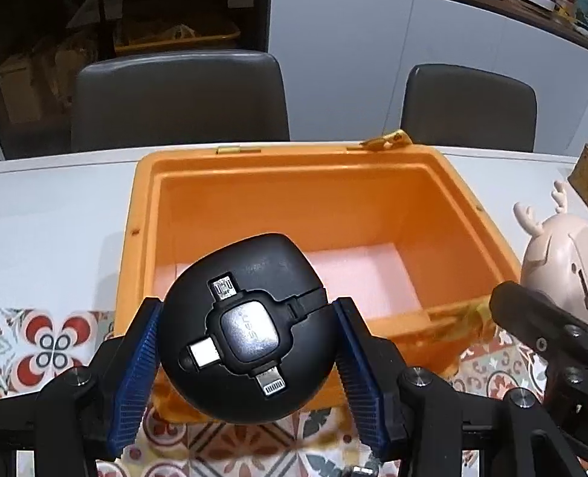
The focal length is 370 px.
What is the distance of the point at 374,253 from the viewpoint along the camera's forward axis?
427 millimetres

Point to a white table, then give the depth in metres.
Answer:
(10,212), 0.411 metres

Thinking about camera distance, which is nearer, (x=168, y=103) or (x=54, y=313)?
(x=54, y=313)

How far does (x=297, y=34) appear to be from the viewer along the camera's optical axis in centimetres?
81.9

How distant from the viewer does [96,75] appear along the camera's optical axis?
50.6 centimetres

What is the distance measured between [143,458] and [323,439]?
0.507 feet

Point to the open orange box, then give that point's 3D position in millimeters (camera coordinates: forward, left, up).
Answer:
(312, 176), at (336, -18, 56)

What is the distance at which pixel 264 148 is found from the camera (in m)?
0.32

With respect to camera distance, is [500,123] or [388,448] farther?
[500,123]

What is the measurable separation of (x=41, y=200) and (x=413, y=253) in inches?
19.48

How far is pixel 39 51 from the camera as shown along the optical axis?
81.4 centimetres

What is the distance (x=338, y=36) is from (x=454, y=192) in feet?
2.31

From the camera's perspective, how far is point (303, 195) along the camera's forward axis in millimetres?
351

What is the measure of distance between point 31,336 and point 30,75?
0.94 metres

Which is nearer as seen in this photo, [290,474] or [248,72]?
[290,474]

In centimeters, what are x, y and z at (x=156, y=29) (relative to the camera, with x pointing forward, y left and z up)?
(92.2, 39.4, 62.0)

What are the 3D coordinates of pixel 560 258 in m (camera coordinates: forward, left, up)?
(0.120, -0.107, -0.010)

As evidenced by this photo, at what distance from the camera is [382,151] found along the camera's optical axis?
34.2 centimetres

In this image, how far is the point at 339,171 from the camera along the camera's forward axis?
1.109 feet

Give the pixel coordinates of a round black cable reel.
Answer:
(246, 333)
